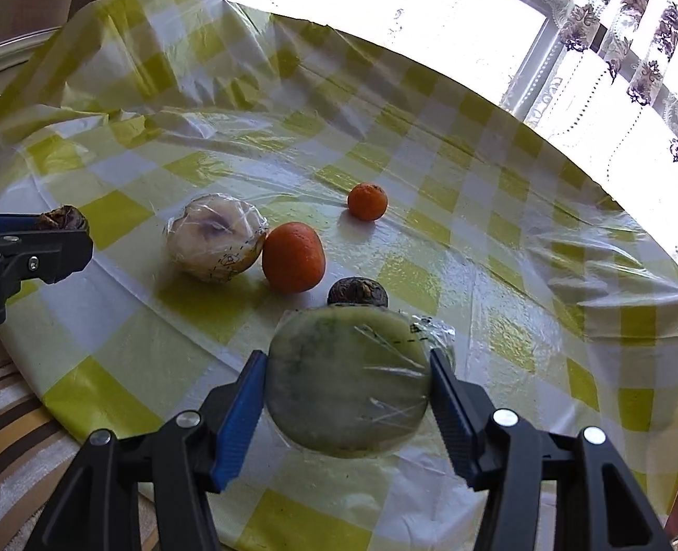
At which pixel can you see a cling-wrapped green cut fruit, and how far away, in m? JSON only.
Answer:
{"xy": [347, 382], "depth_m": 0.104}

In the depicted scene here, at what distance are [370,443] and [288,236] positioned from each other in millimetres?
132

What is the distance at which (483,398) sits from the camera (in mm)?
82

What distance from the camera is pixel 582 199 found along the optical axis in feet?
1.524

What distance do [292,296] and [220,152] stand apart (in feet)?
0.670

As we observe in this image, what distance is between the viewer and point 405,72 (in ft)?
1.588

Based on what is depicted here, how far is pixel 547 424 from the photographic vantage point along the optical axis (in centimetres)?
20.1

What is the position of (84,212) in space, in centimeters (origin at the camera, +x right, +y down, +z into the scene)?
(-19.8, -4.9, 18.9)

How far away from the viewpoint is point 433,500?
138mm

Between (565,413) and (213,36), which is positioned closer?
(565,413)

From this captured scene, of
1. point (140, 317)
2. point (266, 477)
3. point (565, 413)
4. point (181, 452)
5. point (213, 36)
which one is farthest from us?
point (213, 36)

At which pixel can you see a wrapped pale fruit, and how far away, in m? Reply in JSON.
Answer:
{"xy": [217, 235], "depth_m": 0.180}

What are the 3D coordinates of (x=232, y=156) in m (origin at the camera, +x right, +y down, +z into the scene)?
(-0.116, -0.129, 0.317)

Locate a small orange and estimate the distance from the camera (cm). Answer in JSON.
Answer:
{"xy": [366, 201], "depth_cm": 29.6}

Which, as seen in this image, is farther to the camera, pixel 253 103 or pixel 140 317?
pixel 253 103

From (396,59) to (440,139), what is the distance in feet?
0.586

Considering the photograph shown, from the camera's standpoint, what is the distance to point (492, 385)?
21.3 cm

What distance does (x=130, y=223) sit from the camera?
20.2cm

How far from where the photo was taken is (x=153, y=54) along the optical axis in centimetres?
29.9

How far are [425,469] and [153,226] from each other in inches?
9.52
